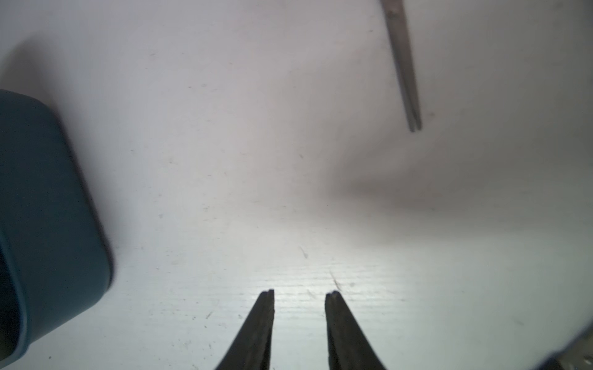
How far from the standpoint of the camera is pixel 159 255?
19.5cm

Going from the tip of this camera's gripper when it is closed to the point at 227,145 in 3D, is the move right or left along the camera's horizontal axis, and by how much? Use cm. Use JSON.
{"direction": "left", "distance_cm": 5.5}

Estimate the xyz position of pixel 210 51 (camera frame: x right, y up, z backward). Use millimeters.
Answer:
(-69, 100, -167)

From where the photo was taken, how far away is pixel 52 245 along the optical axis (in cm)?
17.1

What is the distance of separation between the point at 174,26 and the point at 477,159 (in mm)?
243

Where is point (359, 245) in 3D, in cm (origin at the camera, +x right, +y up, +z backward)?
(4.4, -4.0, -14.3)

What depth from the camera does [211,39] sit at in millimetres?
166

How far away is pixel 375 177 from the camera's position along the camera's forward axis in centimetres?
13.8

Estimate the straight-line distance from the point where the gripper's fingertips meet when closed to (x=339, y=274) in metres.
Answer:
0.062

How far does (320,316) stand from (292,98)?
0.152 meters

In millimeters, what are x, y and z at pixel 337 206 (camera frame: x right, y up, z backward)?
(29, -15, -146)

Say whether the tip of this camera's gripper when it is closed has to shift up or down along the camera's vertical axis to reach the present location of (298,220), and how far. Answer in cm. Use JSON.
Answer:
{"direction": "up", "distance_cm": 2.5}

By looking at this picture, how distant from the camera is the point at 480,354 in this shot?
0.415ft

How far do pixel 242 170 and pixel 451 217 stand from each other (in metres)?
0.145

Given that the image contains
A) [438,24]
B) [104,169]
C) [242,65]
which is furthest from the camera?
[104,169]

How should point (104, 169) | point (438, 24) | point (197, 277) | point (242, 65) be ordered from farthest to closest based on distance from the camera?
point (104, 169) → point (197, 277) → point (242, 65) → point (438, 24)

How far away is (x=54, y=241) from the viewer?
0.172 meters

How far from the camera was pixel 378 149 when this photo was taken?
0.136 m

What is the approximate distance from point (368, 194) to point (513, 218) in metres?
0.079

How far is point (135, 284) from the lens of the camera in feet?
0.677

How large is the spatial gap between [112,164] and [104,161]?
0.011 meters

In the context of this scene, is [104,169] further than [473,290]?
Yes

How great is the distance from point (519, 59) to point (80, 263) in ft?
1.136

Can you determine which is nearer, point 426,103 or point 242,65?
point 426,103

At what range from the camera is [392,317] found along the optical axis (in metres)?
0.140

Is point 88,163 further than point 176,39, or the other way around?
point 88,163

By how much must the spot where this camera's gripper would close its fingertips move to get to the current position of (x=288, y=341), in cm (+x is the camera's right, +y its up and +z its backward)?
(-0.6, -6.5, -6.8)
